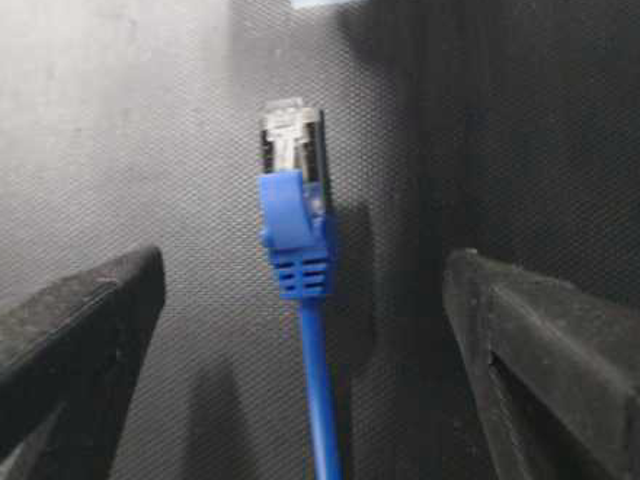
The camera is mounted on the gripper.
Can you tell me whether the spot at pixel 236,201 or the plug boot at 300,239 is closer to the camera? The plug boot at 300,239.
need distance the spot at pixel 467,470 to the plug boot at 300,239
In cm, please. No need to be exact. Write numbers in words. Six centimetres.
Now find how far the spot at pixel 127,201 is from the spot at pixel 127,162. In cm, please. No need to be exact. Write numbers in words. One centimetre.
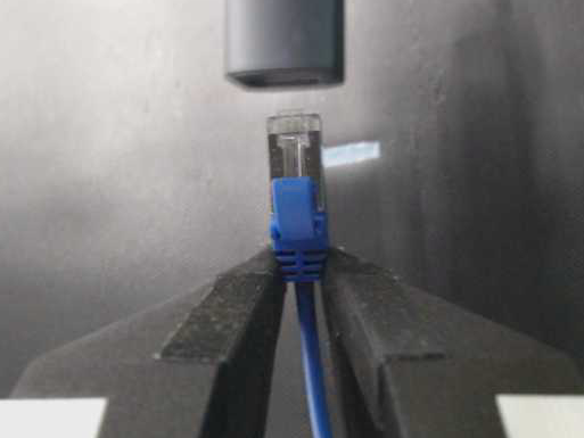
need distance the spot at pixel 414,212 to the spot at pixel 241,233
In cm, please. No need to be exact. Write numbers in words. Six centimetres.
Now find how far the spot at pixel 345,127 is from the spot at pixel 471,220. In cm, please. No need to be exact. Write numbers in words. Five centimetres.
